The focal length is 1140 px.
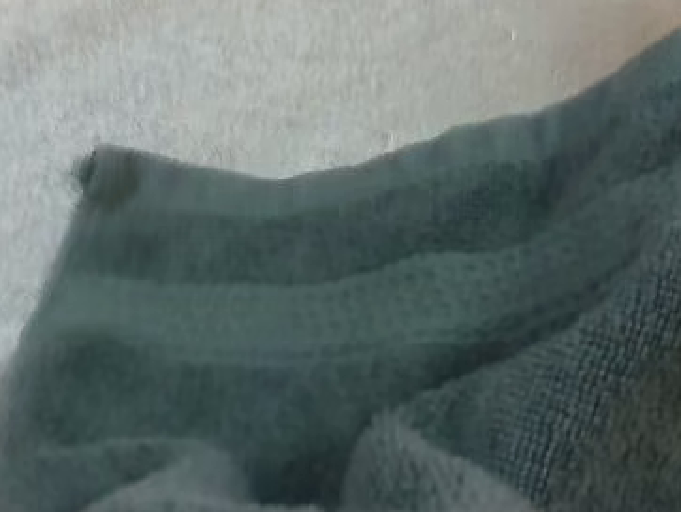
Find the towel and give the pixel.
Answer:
(458, 368)

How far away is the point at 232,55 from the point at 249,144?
0.035m

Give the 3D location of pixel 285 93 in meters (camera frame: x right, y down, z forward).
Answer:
(-0.019, -0.057, 0.411)

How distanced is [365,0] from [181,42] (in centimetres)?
8.0

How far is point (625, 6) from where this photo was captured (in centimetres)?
50.1

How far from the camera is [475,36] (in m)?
0.458

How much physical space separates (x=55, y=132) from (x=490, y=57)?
0.176m

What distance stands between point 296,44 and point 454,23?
72mm

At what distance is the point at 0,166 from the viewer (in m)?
0.360

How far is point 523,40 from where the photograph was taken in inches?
18.43

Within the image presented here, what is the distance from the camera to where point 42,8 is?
388 millimetres

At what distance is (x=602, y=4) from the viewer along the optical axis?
19.51 inches

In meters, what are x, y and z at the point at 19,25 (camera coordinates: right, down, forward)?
(-0.102, -0.073, 0.382)

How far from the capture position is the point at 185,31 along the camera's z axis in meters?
0.405

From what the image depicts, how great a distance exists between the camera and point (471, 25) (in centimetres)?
46.0
